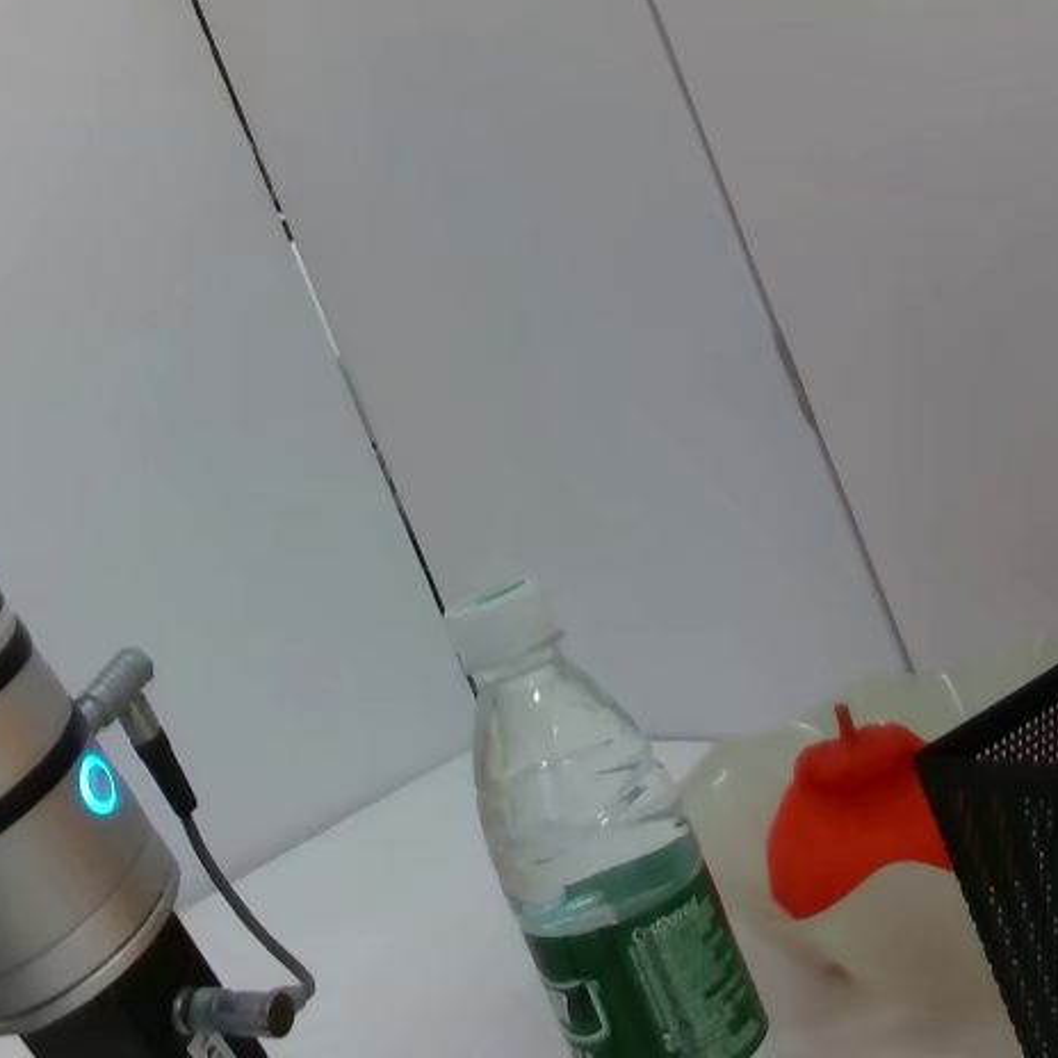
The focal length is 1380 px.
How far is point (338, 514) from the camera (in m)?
0.986
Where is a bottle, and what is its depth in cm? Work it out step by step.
Location: (596, 865)
Edges: (498, 874), (678, 803)
Apparent span = √((678 - 498)² + (874 - 803)²) = 193 px
Physical span ≈ 5.7 cm
Distance from the camera = focal length × physical span / apparent span = 1380 × 5.7 / 193 = 40.8 cm
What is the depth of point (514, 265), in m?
0.796
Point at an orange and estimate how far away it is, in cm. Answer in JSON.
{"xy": [847, 819], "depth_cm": 48.3}
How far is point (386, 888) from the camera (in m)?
0.775
